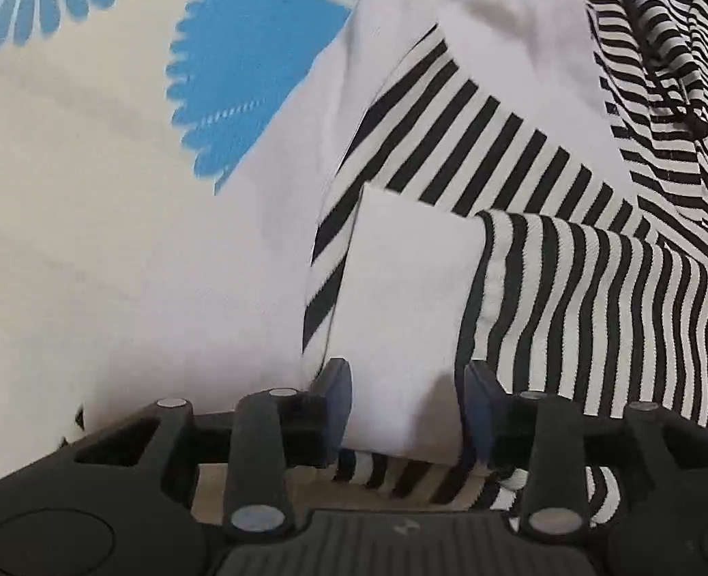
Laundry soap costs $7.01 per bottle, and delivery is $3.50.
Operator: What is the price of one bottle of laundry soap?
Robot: One bottle of laundry soap costs $7.01.
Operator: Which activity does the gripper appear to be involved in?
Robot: It appears to be handling or folding cloth.
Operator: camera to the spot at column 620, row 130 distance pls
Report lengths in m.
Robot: 0.269 metres
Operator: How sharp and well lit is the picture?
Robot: It is fairly evenly lit and clear enough to make out patterns, though a little soft and grainy.
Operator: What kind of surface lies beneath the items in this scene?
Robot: They are lying on a pale cloth surface printed with blue, scallop-edged shapes.
